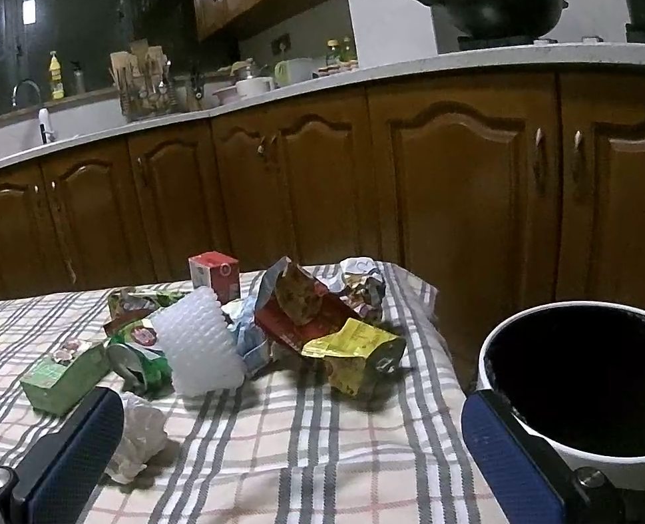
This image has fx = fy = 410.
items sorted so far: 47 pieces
Who's farther from the camera here, the paper ball at pixel (142, 438) or the surface at (362, 244)?
the surface at (362, 244)

For this image, determine the depth of the white-rimmed bin at pixel (600, 395). (in inches)
approximately 12.5 inches

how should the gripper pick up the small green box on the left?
Grip it gently across two opposite sides so the thin box doesn't get crushed.

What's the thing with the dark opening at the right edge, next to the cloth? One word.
Bin

What is the depth value of the surface at (218, 8) (inches)?
approximately 70.3 inches

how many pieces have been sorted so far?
47 pieces have been sorted so far.

What distance is the surface at (20, 122) from the camera at (inches)?
approximately 58.5 inches

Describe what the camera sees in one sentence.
A gripper faces a pile of wrappers, small boxes and other trash on a checked cloth, with an open container to the right and wooden kitchen cabinets behind.

